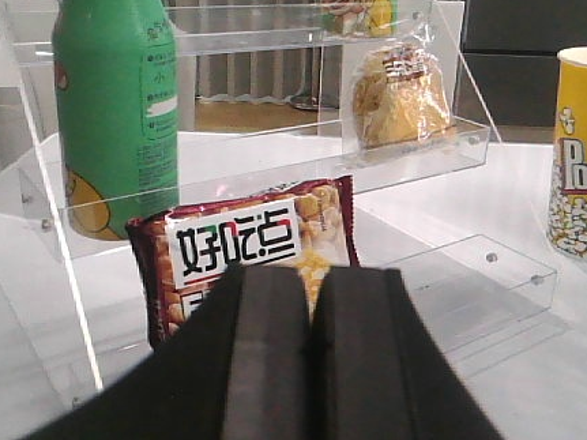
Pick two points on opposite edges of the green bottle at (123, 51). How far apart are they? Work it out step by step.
True size ≈ 6.4 cm
Edge pixels: (53, 54), (176, 49)
Apparent size = √((176 - 53)² + (54 - 49)²) = 123 px
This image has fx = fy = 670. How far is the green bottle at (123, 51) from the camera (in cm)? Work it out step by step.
Distance from the camera = focal length · true size / apparent size = 670 · 6.4 / 123 = 34.9 cm
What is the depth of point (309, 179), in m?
0.43
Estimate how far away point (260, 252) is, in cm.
37.8
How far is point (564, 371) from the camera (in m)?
0.45
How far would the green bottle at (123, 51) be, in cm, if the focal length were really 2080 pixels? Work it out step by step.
Distance from the camera = focal length · true size / apparent size = 2080 · 6.4 / 123 = 108.2 cm
